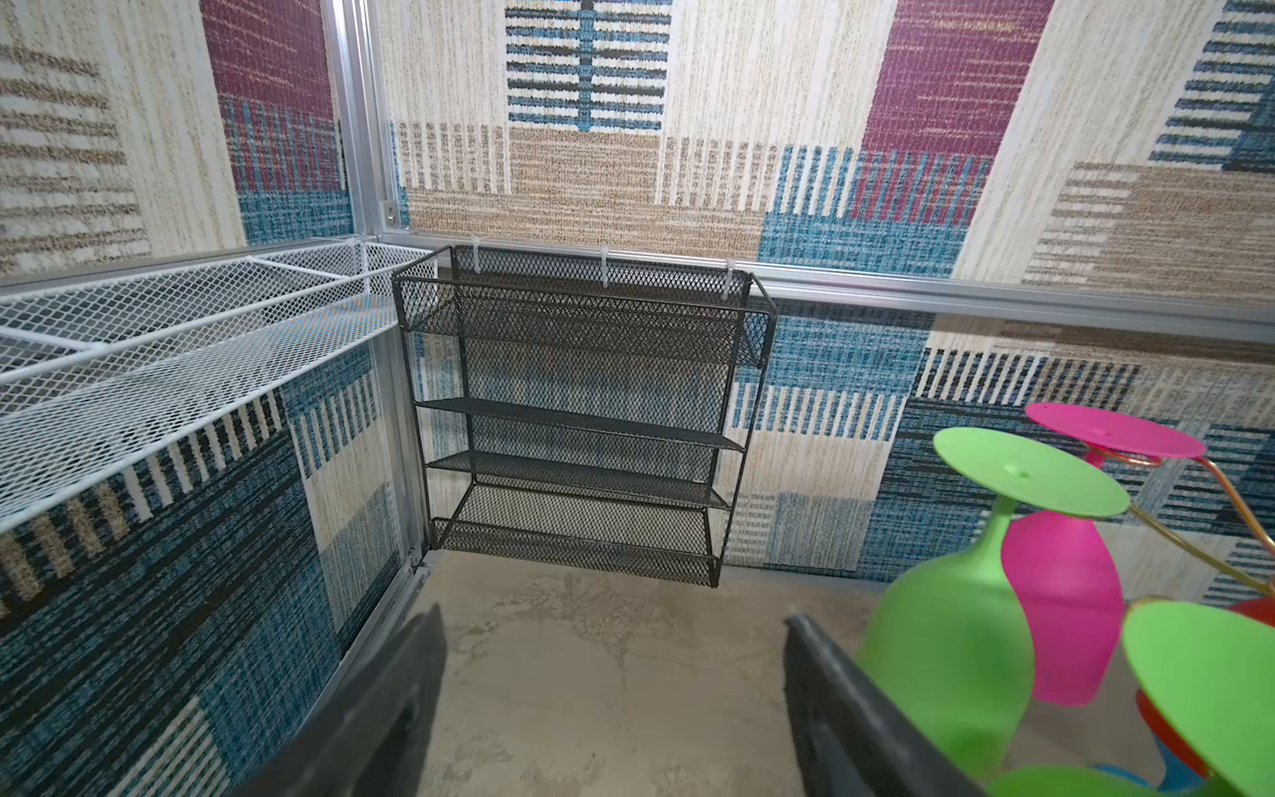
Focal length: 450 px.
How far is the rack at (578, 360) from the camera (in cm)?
58.8
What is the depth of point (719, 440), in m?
0.521
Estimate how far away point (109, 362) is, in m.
0.234
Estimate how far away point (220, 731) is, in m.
0.369
